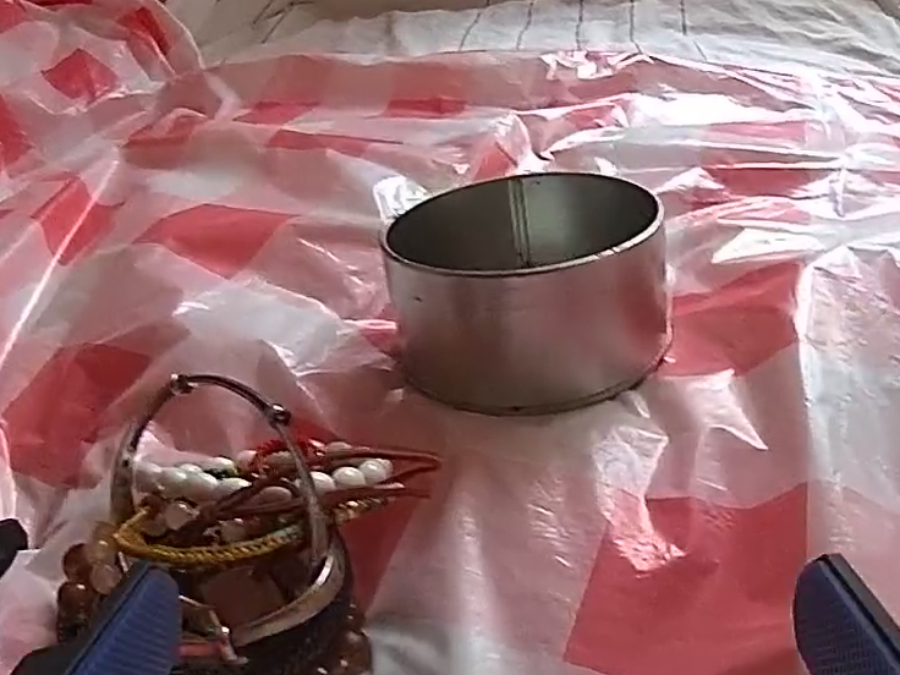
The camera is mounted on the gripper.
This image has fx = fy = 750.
To pick up the empty tin, how wide is it across?
A: 9.2 centimeters
B: 15.1 centimeters

A

From where this photo was taken, how far away is the empty tin?
A: 5.3 centimeters
B: 44.5 centimeters
C: 10.8 centimeters
D: 21.9 centimeters

D

